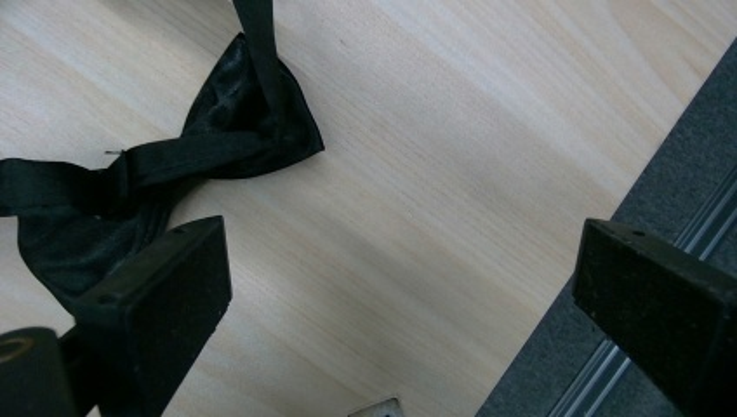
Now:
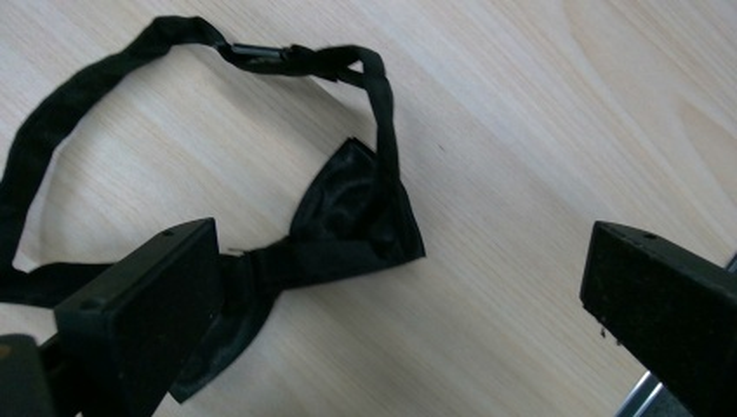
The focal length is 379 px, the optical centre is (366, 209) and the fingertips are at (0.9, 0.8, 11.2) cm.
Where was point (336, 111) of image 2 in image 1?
[225, 11]
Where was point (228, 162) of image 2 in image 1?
[113, 73]
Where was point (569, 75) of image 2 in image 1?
out of view
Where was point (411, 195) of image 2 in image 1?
[311, 93]
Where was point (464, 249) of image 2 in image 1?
[377, 148]
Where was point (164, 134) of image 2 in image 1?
[38, 47]
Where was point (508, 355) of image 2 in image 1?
[432, 255]
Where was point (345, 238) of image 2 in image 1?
[227, 130]
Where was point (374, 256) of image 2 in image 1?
[259, 143]
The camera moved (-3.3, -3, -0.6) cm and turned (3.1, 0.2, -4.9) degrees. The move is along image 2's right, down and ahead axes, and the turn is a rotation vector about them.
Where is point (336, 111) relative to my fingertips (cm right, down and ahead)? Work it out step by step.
In image 1: (225, 11)
Lens distortion: small
With the camera's turn undone = (225, 11) rotated by (-3.1, -0.2, 4.9) degrees = (243, 25)
Parallax in x = 243 - 336 = -93 px
Pixels from centre = 243 - 366 = -123 px
Depth = (focal length * move right - pixels from centre * move ahead) / parallax = (379 * (-3.3) - (-123) * (-0.6)) / (-93) = (-1250.7 - 73.8) / (-93) = -1324.5 / (-93) = 14.2 cm
Right of the camera = (x - centre x) * depth / focal length = (336 - 366) * 14.2 / 379 = -1.1 cm
Down from the camera = (y - centre y) * depth / focal length = (111 - 209) * 14.2 / 379 = -3.7 cm
From the fingertips = (right, down, depth) - fingertips = (-1.1, -3.7, 14.2) - (0.9, 0.8, 11.2) = (-2.0, -4.5, 3.0) cm
Between the fingers? no
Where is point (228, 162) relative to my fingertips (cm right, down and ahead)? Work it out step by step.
In image 1: (113, 73)
Lens distortion: small
With the camera's turn undone = (113, 73) rotated by (-3.1, -0.2, 4.9) degrees = (127, 75)
Parallax in x = 127 - 228 = -101 px
Pixels from centre = 127 - 366 = -239 px
Depth = (focal length * move right - pixels from centre * move ahead) / parallax = (379 * (-3.3) - (-239) * (-0.6)) / (-101) = (-1250.7 - 143.4) / (-101) = -1394.1 / (-101) = 13.8 cm
Right of the camera = (x - centre x) * depth / focal length = (228 - 366) * 13.8 / 379 = -5.0 cm
Down from the camera = (y - centre y) * depth / focal length = (162 - 209) * 13.8 / 379 = -1.7 cm
From the fingertips = (right, down, depth) - fingertips = (-5.0, -1.7, 13.8) - (0.9, 0.8, 11.2) = (-5.9, -2.5, 2.6) cm
Between the fingers? no
